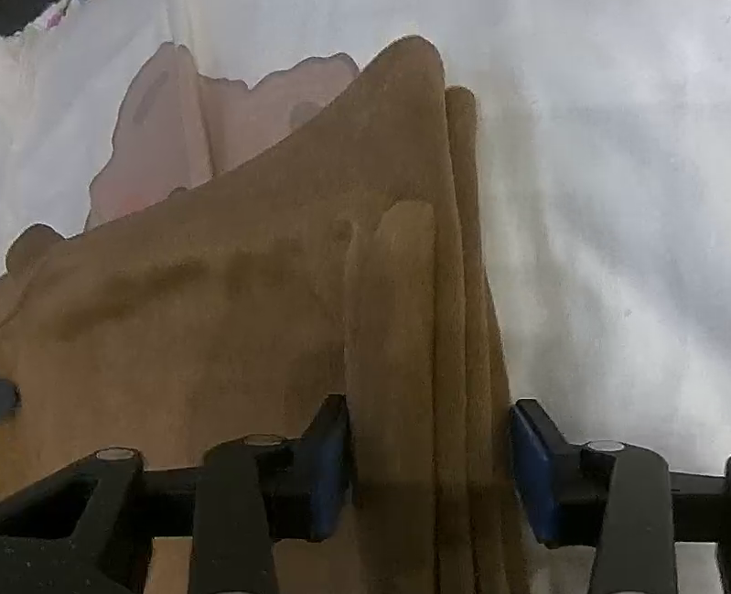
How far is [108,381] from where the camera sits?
0.23 meters

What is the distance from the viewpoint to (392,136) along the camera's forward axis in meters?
0.17

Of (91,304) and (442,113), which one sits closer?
(442,113)

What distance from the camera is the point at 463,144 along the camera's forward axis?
0.595 feet

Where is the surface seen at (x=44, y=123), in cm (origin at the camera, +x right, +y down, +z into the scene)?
(-21.8, -11.2, 41.1)

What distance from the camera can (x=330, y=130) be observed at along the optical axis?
194 millimetres

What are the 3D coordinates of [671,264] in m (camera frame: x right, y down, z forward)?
(0.074, -0.008, 0.153)

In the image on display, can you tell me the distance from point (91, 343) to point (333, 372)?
0.12m

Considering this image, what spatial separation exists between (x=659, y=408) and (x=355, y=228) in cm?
8.4

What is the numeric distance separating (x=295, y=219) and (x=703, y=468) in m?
0.12

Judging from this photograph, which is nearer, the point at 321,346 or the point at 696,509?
the point at 696,509

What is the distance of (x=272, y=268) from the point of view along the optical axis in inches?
7.35

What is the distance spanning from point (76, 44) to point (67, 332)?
0.27 m

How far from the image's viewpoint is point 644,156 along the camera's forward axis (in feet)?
0.54

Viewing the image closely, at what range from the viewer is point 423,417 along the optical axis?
13.2 centimetres

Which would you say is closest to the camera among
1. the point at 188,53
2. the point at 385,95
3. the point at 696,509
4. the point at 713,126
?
the point at 696,509

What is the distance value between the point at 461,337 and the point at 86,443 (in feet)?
0.53

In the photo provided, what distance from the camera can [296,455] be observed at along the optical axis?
10.3cm

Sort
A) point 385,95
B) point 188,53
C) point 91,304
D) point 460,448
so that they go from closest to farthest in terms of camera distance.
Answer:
point 460,448
point 385,95
point 91,304
point 188,53

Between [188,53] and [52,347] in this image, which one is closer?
[52,347]

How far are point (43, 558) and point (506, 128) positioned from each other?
0.554 feet

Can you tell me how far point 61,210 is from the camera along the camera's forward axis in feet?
1.19

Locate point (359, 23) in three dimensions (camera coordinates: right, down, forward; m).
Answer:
(-0.004, -0.105, 0.249)
